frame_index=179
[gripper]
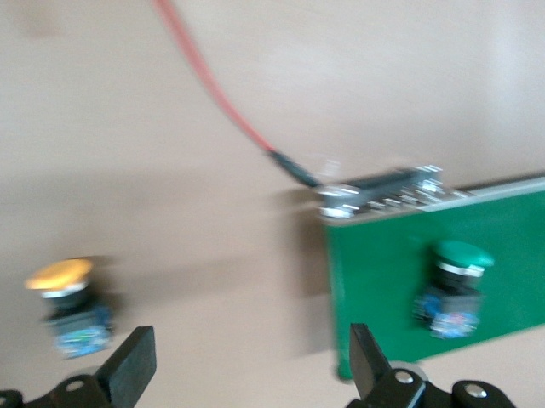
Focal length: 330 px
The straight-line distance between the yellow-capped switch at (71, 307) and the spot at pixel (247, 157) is 19cm.
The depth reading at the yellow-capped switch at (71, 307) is 27cm.
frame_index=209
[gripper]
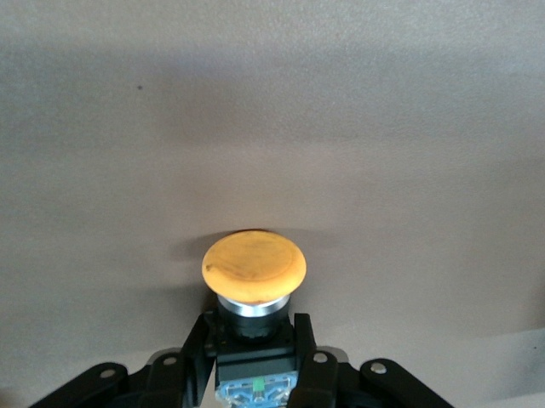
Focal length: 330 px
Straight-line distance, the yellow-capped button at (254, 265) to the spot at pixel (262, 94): 6cm.
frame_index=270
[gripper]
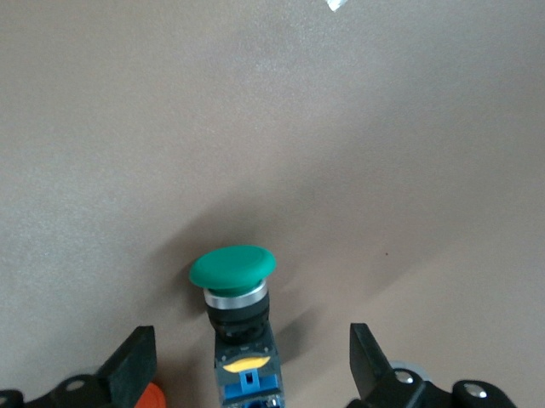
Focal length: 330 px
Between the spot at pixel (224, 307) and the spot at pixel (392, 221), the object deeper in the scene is the spot at pixel (392, 221).
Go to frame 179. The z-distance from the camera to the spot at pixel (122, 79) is 26cm.
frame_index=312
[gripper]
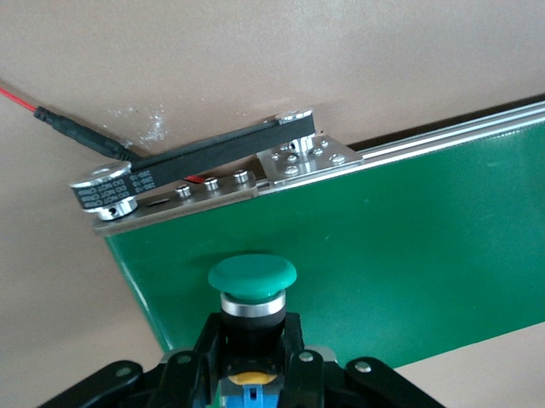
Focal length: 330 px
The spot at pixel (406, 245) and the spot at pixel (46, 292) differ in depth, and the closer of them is the spot at pixel (406, 245).
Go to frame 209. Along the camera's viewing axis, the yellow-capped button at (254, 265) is 12cm out.
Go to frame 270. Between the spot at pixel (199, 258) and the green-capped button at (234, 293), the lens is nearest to the green-capped button at (234, 293).
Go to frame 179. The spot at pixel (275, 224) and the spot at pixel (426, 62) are 21cm apart.
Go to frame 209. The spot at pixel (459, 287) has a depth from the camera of 18cm.
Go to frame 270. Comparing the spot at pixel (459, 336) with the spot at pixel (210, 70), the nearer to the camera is the spot at pixel (210, 70).
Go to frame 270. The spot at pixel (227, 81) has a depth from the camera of 15cm.
